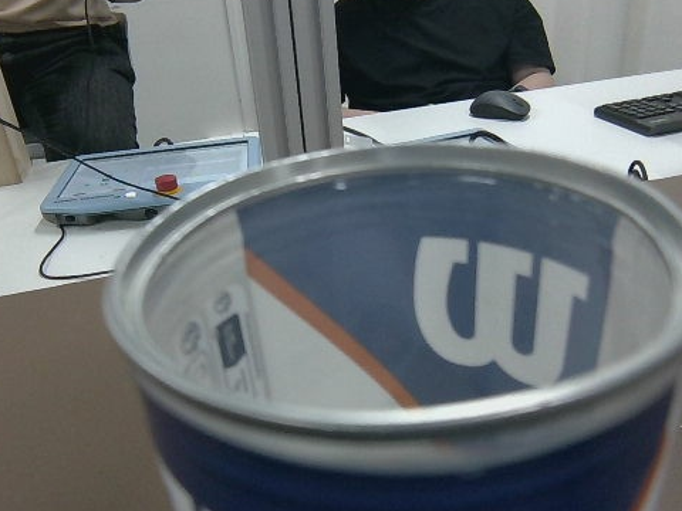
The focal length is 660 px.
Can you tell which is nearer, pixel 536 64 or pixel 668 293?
pixel 668 293

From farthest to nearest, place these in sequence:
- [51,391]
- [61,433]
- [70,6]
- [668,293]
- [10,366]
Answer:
1. [70,6]
2. [10,366]
3. [51,391]
4. [61,433]
5. [668,293]

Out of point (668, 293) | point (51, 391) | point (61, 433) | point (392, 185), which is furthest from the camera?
point (51, 391)

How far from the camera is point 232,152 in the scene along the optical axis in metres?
1.028

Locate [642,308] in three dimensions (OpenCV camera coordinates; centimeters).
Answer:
(4.4, 0.8, 9.6)

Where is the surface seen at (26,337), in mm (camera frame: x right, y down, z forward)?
(-223, 58, 466)

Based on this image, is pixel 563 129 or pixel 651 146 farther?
pixel 563 129

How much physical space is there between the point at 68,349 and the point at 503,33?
131.4 cm

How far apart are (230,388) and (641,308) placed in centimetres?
7.1

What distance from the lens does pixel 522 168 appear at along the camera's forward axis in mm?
115

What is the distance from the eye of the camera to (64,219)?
0.889 meters

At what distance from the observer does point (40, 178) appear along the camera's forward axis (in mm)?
1087

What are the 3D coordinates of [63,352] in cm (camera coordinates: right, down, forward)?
(-18.8, 6.6, 44.6)

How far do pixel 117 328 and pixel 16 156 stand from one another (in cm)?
112.0

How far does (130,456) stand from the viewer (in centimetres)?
35.4

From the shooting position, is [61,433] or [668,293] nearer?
[668,293]

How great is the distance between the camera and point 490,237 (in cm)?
12.4

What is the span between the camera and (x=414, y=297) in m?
0.135

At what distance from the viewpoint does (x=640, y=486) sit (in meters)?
0.071

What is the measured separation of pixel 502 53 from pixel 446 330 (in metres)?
1.482

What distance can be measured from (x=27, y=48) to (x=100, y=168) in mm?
544

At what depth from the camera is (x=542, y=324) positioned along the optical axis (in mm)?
124

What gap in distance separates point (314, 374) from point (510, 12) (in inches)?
60.35
